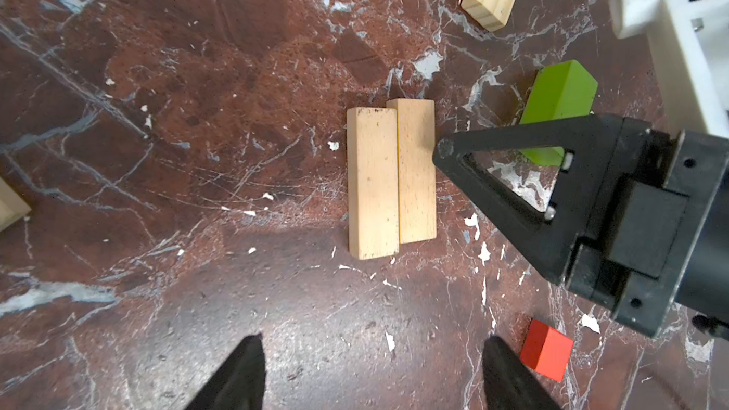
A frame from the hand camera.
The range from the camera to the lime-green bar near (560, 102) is 0.23 m.
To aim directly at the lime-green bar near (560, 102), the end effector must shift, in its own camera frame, up.
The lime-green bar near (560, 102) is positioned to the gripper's right.
